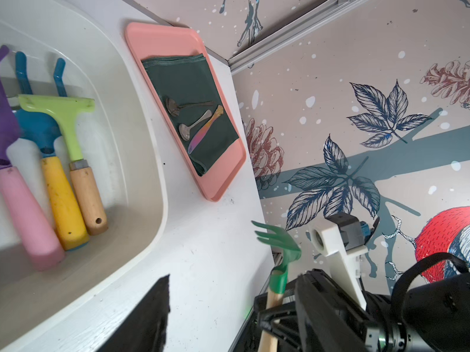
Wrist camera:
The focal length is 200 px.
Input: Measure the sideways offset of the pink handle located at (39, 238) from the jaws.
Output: left by 19.2 centimeters
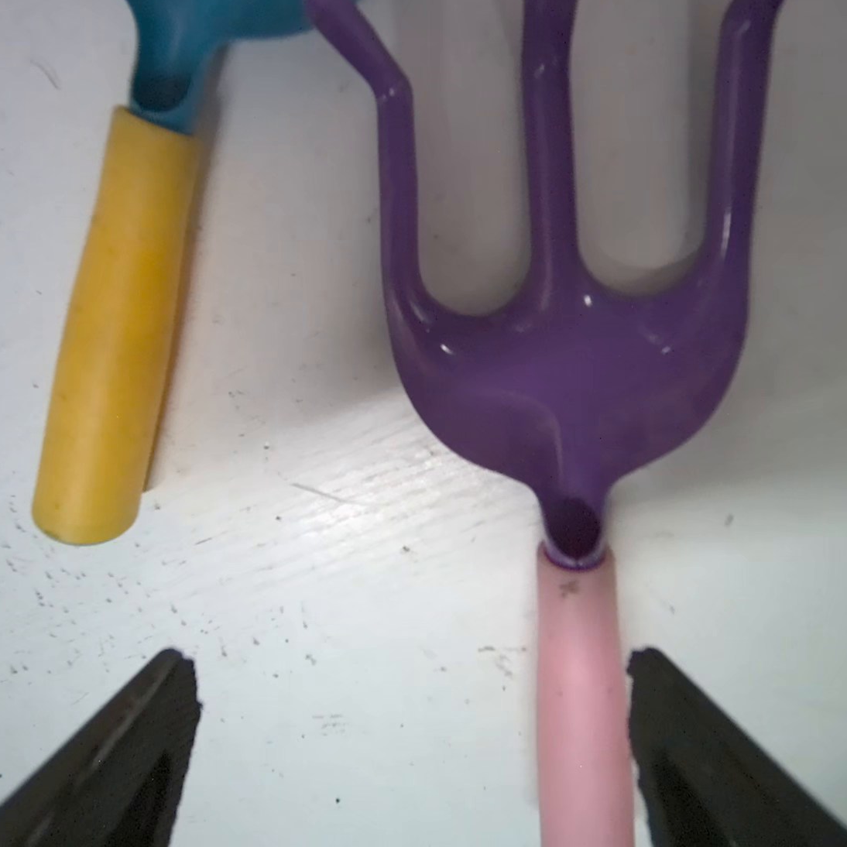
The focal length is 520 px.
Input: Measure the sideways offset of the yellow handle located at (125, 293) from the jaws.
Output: left by 6.1 centimeters
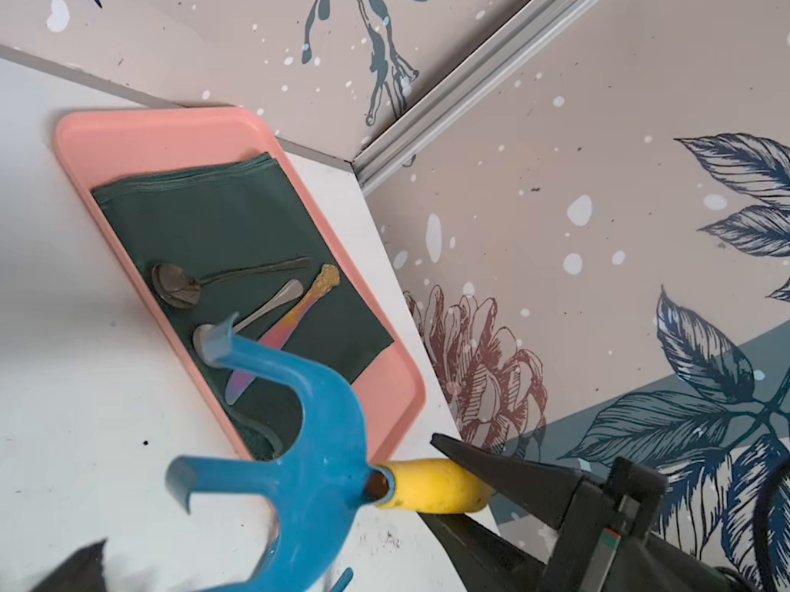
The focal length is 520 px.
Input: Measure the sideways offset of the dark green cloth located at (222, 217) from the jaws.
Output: left by 13.0 centimeters
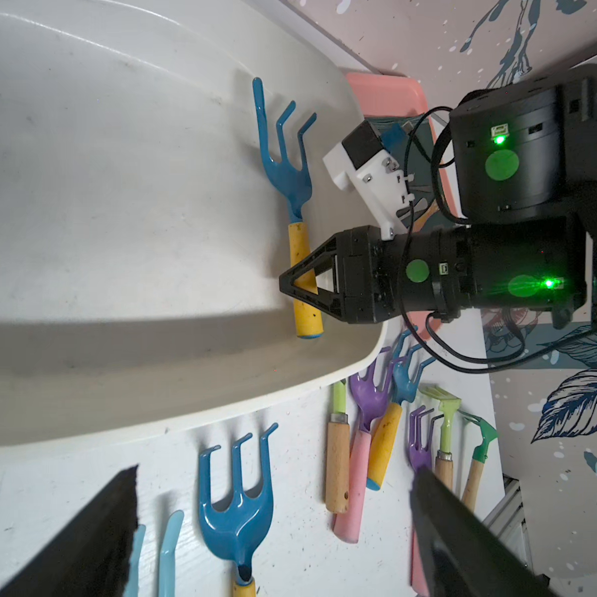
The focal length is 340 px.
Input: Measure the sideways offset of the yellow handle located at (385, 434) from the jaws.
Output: right by 13.3 centimeters
